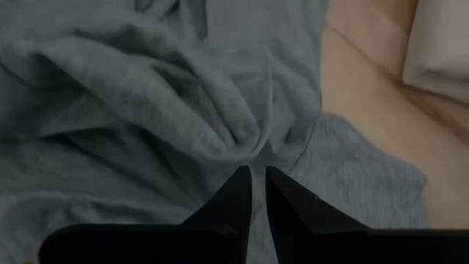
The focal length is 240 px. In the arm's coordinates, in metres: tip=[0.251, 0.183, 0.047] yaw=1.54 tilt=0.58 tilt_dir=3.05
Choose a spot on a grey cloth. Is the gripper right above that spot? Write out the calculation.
Grey cloth: at (111, 100)
Going straight down, the gripper lands at: (247, 177)
Offset right in the picture ≈ -0.085 m
Offset up in the picture ≈ 0.044 m
Picture right, in the arm's axes = (cos(yaw), sin(yaw)) = (cos(1.54), sin(1.54)) = (0.031, 1.000)
Picture up, in the arm's axes = (-sin(yaw), cos(yaw)) = (-1.000, 0.031)
Move = offset right · picture right + offset up · picture up = -0.085 · (0.031, 1.000) + 0.044 · (-1.000, 0.031) = (-0.047, -0.084) m
Target = tip + move = (0.251, 0.183) + (-0.047, -0.084) = (0.204, 0.099) m
Distance to move = √((-0.047)² + (-0.084)²) = 0.096 m
Lined up (within 0.02 m)? 0.096 ≥ 0.02, so no
